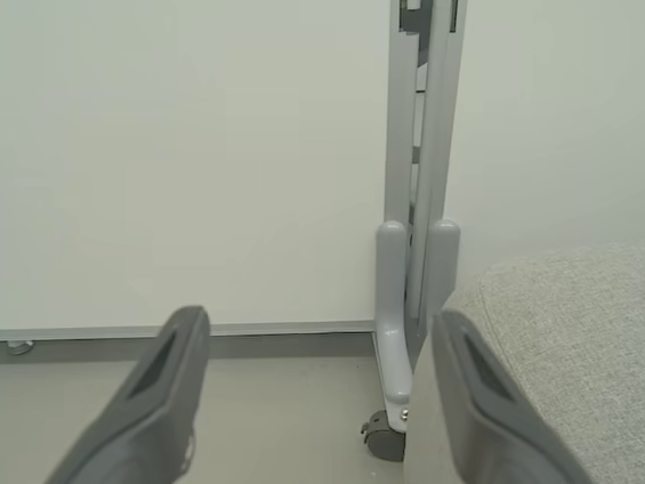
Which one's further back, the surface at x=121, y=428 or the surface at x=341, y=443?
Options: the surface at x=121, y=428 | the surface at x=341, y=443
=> the surface at x=341, y=443
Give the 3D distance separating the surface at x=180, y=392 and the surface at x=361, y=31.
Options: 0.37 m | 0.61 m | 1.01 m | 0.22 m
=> 0.61 m
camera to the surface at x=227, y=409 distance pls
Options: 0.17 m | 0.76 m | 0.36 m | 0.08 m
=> 0.76 m
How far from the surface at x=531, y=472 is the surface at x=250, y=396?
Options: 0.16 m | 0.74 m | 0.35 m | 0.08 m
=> 0.74 m
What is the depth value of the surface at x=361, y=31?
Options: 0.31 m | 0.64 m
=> 0.64 m
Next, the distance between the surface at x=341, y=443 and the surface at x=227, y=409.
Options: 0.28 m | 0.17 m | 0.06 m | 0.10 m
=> 0.17 m
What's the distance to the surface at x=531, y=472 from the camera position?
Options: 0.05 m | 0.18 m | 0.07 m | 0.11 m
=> 0.07 m
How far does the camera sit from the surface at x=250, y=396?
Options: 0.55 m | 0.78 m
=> 0.78 m
